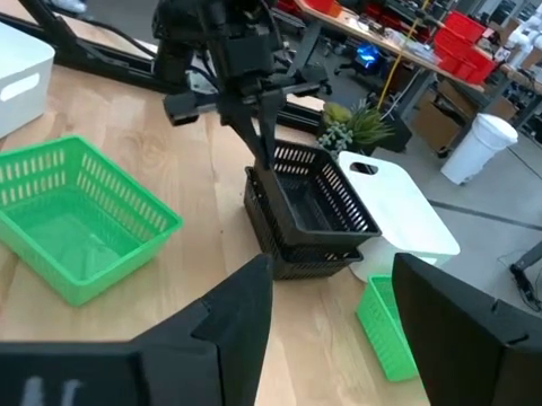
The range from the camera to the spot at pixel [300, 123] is 69.9 cm.
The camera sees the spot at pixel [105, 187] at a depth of 37.3 cm.
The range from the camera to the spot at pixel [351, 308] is 42.3 cm.
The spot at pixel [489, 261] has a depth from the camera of 237.5 cm.
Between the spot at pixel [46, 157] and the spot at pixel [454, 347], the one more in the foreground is the spot at pixel [454, 347].
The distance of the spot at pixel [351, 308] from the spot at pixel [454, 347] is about 37.0 cm.
